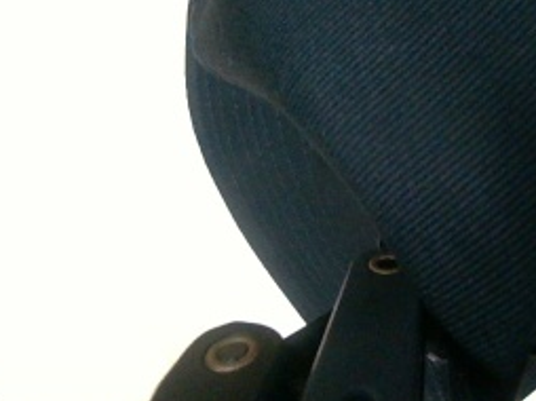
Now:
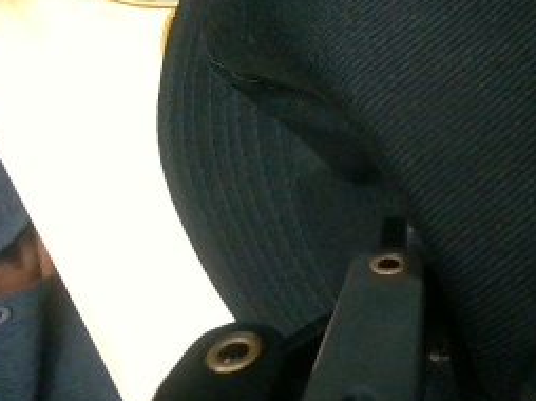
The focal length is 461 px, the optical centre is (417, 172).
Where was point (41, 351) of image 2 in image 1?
out of view
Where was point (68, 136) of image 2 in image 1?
out of view
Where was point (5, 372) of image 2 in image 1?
out of view
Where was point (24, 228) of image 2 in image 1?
out of view
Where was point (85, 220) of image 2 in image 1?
out of view
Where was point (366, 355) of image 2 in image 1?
on the gripper
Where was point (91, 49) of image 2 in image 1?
out of view
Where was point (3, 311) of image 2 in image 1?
out of view
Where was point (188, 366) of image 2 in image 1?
on the gripper
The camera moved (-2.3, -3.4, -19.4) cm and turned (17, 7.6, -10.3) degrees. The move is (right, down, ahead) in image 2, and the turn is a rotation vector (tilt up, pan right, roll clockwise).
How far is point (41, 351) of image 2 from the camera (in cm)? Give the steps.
Match in image 1: out of view, so can't triangulate
Estimated depth ≈ 37.1 cm
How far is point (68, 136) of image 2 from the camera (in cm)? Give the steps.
Match in image 1: out of view, so can't triangulate
Estimated depth ≈ 39.2 cm
